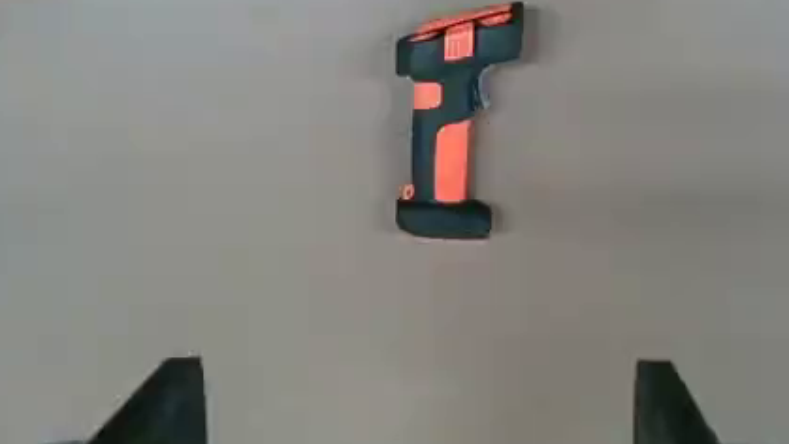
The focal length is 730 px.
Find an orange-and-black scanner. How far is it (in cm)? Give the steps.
Pixel: (445, 57)
Endpoints: (447, 237), (462, 13)
Size in the image = sqrt((462 - 447)^2 + (237 - 13)^2) = 225 px
Physical size ≈ 18.0 cm
Depth = focal length * physical size / size in the image = 730 * 18.0 / 225 = 58.4 cm
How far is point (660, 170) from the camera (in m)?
0.617
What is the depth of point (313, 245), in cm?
63.1
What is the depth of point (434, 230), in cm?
59.5
